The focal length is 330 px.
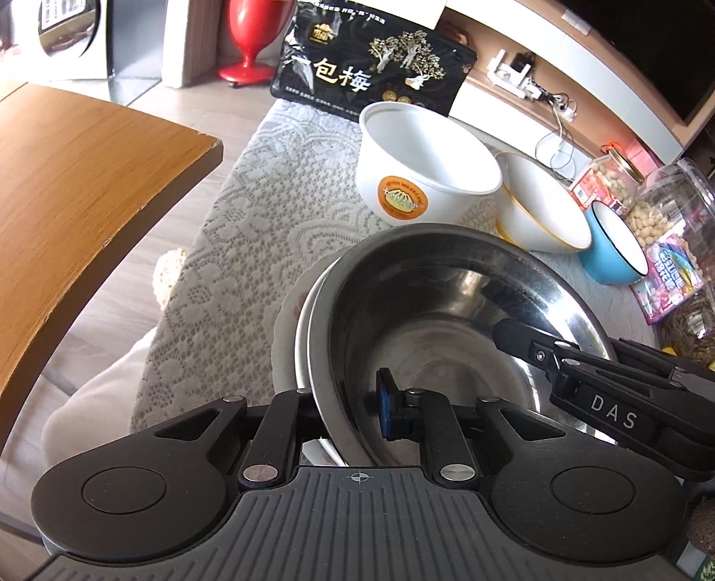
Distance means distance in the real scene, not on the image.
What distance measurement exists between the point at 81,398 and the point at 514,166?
21.43 inches

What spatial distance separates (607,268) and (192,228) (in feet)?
2.753

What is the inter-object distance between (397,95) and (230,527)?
44.4 centimetres

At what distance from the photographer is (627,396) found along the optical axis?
0.090m

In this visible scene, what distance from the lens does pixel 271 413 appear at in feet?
0.279

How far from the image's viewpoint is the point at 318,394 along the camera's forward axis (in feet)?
0.330

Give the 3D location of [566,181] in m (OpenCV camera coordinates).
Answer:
(1.261, -0.685, 1.656)

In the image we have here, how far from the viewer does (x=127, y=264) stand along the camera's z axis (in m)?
0.625

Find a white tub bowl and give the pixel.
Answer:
(425, 174)

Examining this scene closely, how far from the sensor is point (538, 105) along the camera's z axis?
1.529 meters

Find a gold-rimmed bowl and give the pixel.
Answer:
(541, 214)

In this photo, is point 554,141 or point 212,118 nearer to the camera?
point 212,118

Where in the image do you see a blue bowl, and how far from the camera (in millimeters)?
[612,250], 342 millimeters

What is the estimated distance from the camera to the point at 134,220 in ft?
0.385

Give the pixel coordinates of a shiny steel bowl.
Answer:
[447,322]

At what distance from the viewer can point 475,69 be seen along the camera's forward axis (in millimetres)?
1498

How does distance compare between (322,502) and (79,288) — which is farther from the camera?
(79,288)

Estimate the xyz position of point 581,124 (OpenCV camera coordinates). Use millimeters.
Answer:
(1467, -1116, 1619)

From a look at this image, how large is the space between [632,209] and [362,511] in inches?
28.24

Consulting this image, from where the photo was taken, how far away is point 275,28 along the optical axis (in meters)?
0.989

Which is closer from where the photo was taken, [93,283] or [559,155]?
[93,283]
